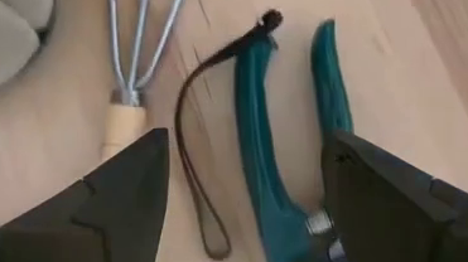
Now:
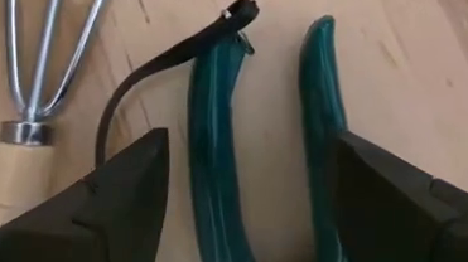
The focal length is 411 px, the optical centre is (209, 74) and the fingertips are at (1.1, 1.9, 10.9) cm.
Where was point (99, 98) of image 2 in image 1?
[175, 78]
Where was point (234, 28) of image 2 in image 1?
[264, 33]
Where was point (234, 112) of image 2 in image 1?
[266, 91]
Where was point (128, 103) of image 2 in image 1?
[195, 85]
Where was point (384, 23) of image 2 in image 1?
[375, 21]
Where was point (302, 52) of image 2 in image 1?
[312, 47]
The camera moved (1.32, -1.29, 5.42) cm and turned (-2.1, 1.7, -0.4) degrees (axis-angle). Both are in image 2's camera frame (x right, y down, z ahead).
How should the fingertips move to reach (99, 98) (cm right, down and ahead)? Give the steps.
Match in image 1: (175, 78)
Lens distortion: small
Corrected for the turn = (175, 78) rotated by (2.1, -1.7, 0.4) degrees = (163, 63)
Disparity in x = 163 - 99 = 64 px
Pixels from centre = 163 - 209 = -46 px
Depth = (focal length · move right - pixels from centre · move ahead) / disparity = (411 · 1.32 - (-46) · 5.42) / 64 = (542.52 - (-249.32)) / 64 = 791.84 / 64 = 12.4 cm
Right of the camera = (x - centre x) · depth / focal length = (99 - 209) · 12.4 / 411 = -3.3 cm
Down from the camera = (y - centre y) · depth / focal length = (98 - 74) · 12.4 / 411 = 0.7 cm
Offset = (right, down, depth) - fingertips = (-3.3, 0.7, 12.4) - (1.1, 1.9, 10.9) = (-4.4, -1.2, 1.5) cm
Would the fingertips close on that exact spot? no
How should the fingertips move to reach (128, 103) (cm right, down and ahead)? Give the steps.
Match in image 1: (195, 85)
Lens distortion: small
Corrected for the turn = (195, 85) rotated by (2.1, -1.7, 0.4) degrees = (183, 70)
Disparity in x = 183 - 128 = 55 px
Pixels from centre = 183 - 209 = -26 px
Depth = (focal length · move right - pixels from centre · move ahead) / disparity = (411 · 1.32 - (-26) · 5.42) / 55 = (542.52 - (-140.92)) / 55 = 683.44 / 55 = 12.4 cm
Right of the camera = (x - centre x) · depth / focal length = (128 - 209) · 12.4 / 411 = -2.4 cm
Down from the camera = (y - centre y) · depth / focal length = (103 - 74) · 12.4 / 411 = 0.9 cm
Offset = (right, down, depth) - fingertips = (-2.4, 0.9, 12.4) - (1.1, 1.9, 10.9) = (-3.5, -1.0, 1.5) cm
Would the fingertips close on that exact spot? no
